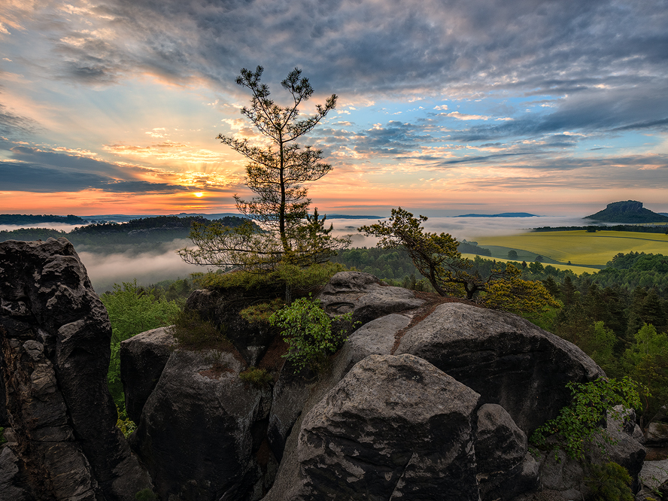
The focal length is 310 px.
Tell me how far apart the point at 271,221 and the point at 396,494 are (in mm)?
17009

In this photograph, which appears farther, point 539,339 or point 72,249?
point 72,249

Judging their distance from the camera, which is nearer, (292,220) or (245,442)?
(245,442)

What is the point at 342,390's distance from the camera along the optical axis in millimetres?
9620

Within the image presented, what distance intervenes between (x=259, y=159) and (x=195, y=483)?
18.8 m

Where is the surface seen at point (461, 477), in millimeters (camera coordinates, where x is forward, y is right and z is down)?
(8418, 3448, 6171)

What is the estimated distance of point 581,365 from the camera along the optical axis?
12348 millimetres

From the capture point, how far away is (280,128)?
20.9 metres

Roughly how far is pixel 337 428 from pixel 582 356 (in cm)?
1103

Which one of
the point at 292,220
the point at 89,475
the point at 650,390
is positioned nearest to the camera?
the point at 89,475

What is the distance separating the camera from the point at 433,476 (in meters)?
8.33

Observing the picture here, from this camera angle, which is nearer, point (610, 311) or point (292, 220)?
point (292, 220)

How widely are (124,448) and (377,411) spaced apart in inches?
606

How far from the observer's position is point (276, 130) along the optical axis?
20.9 metres

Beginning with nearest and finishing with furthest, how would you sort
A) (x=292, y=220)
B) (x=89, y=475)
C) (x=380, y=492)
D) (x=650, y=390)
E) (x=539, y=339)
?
(x=380, y=492)
(x=539, y=339)
(x=89, y=475)
(x=292, y=220)
(x=650, y=390)

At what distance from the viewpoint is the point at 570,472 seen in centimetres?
1178

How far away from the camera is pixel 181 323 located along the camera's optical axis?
17084mm

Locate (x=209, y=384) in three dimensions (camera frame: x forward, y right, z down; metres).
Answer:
(14.76, -6.11, 6.55)

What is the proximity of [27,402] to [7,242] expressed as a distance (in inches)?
289

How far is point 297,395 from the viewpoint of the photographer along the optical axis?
13.9 meters

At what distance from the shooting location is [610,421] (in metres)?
13.9

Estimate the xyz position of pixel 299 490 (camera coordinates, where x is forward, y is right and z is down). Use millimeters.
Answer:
(9452, -1085, 7426)

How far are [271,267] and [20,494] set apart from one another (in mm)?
15223
